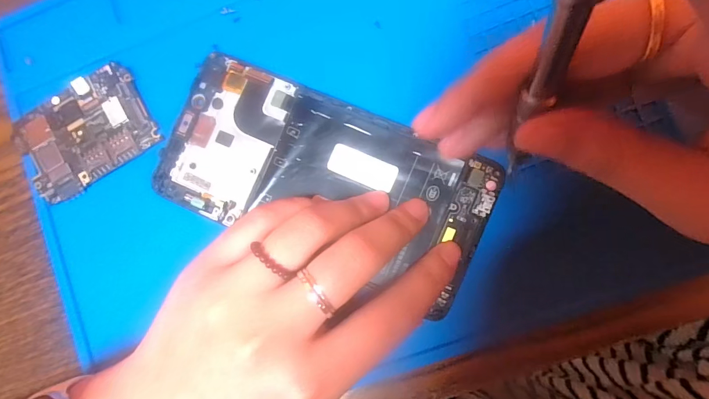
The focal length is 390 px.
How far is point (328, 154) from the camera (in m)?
0.170
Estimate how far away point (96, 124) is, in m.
0.188
